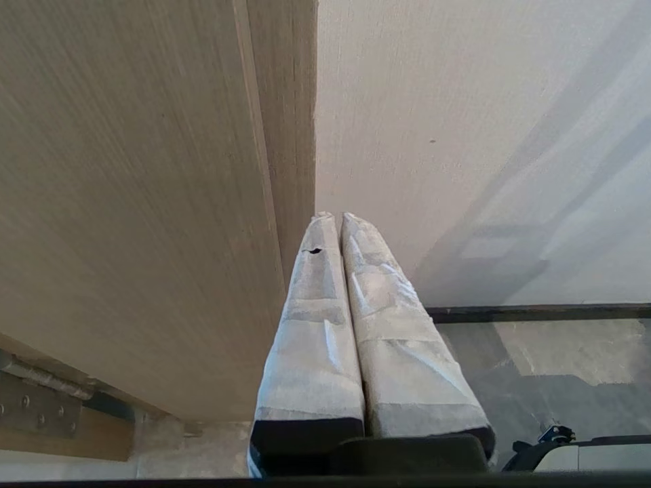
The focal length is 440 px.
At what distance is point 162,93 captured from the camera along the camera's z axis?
0.414 feet

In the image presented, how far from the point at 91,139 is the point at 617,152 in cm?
42.1

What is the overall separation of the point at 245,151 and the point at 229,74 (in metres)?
0.031

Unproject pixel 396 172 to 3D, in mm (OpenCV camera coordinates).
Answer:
(63, -65, 408)

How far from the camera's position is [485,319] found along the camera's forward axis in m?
0.750

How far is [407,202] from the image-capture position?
45.2 centimetres

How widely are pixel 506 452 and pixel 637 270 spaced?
1.029 ft

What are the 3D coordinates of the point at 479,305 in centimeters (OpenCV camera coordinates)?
(24.7, 10.0, 72.9)

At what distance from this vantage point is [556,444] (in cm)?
44.0

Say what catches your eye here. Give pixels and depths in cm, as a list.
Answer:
- metal hinge (34, 406): 37.4 cm
- wood-coloured door (69, 169): 15.1 cm

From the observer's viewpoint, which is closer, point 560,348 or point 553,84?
point 553,84

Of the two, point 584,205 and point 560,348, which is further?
point 560,348

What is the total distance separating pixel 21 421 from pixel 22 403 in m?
0.015

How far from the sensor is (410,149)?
38.1 cm

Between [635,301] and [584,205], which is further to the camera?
[635,301]

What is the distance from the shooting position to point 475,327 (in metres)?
0.743

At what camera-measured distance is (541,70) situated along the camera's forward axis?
316 mm

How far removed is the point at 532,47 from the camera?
0.299 meters
